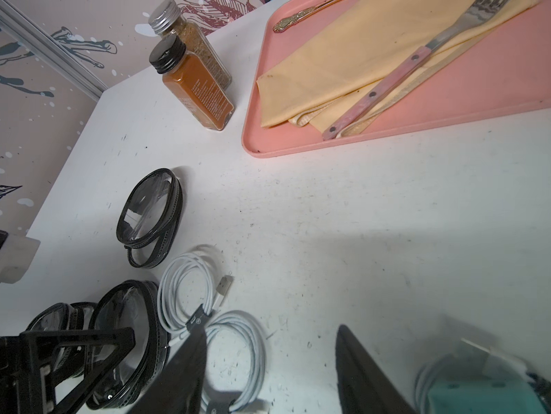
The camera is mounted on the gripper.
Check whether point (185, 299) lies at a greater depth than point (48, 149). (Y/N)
N

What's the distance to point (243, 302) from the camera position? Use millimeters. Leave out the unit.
209

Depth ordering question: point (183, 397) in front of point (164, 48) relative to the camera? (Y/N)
Y

